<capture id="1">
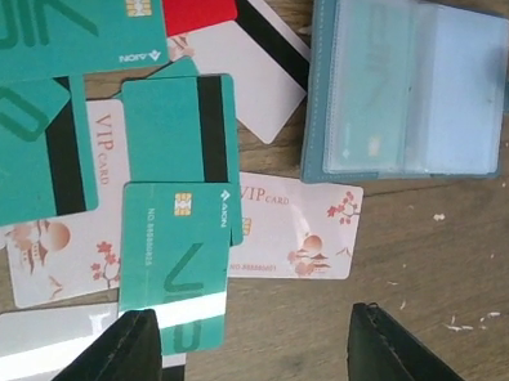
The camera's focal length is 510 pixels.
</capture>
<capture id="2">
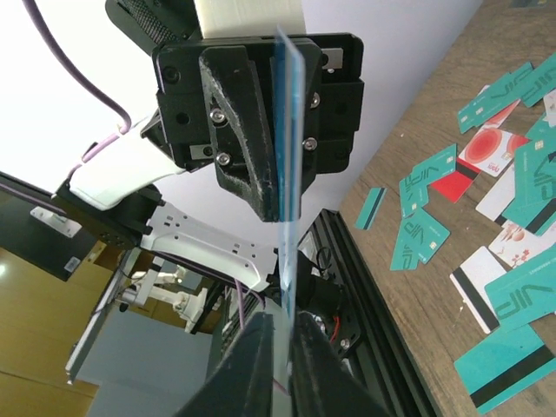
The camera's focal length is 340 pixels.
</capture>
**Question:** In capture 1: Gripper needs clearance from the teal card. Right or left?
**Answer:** Right

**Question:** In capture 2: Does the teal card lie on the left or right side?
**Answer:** Right

